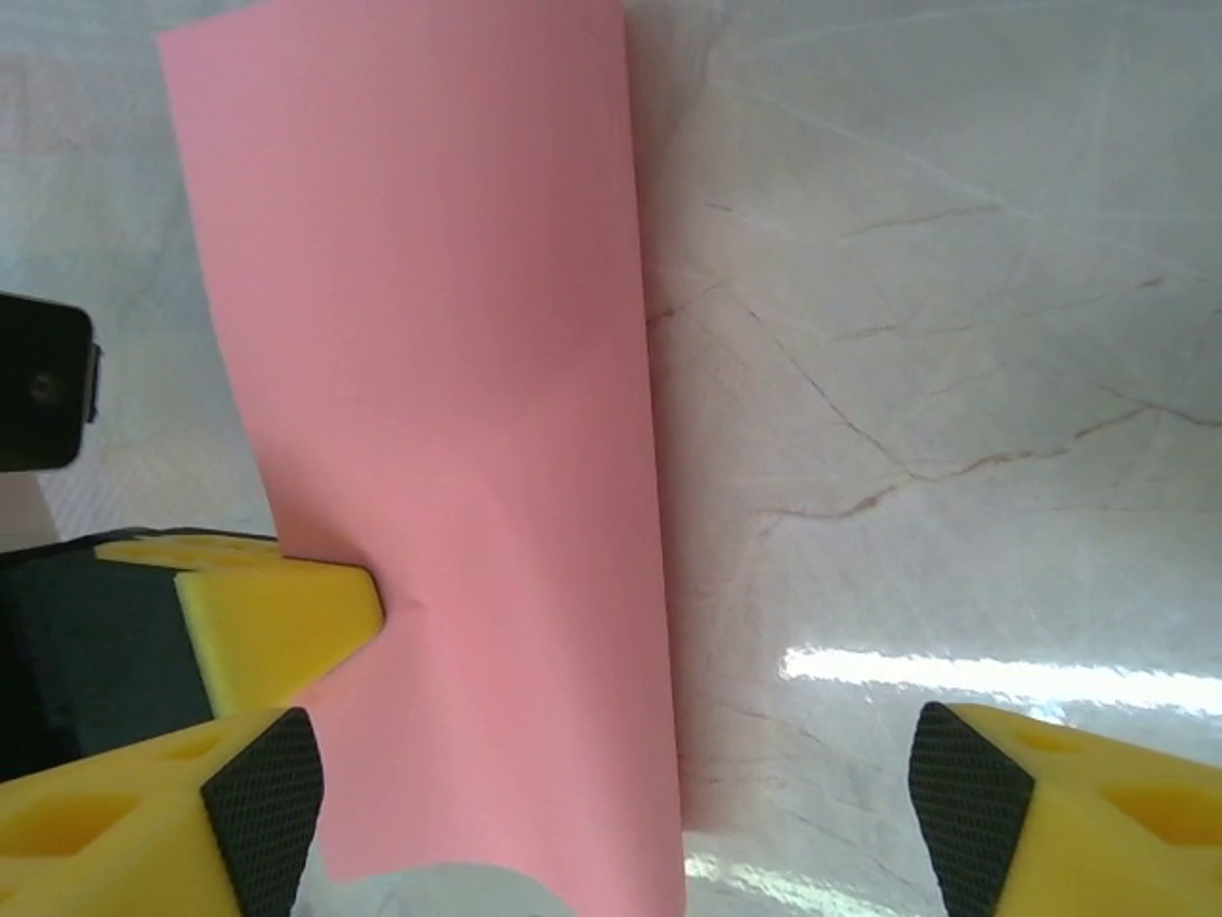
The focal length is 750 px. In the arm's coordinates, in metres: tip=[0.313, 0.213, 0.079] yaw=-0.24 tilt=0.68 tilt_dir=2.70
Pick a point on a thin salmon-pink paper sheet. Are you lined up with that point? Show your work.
Thin salmon-pink paper sheet: pixel (409, 167)
Going straight down, the gripper lands at: (838, 546)
Error right in the image: about -0.078 m
Error up in the image: about 0.070 m
Image right, in the arm's axes = (cos(yaw), sin(yaw)) = (cos(-0.24), sin(-0.24)) = (0.971, -0.238)
Image up, in the arm's axes = (-sin(yaw), cos(yaw)) = (0.238, 0.971)
Move = error right * image right + error up * image up = -0.078 * (0.971, -0.238) + 0.070 * (0.238, 0.971) = (-0.059, 0.087) m
Target = tip + move = (0.313, 0.213) + (-0.059, 0.087) = (0.254, 0.300) m
Distance to move = sqrt((-0.059)^2 + 0.087^2) = 0.105 m
Lined up (within 0.02 m)? 0.105 >= 0.02, so no
